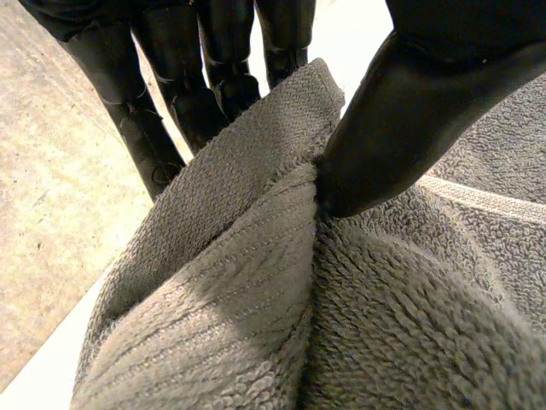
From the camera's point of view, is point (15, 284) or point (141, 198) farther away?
Point (141, 198)
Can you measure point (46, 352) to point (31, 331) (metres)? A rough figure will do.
0.04 m
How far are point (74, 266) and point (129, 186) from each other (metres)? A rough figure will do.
0.15 m
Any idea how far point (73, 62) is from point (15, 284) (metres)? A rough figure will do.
0.34 m
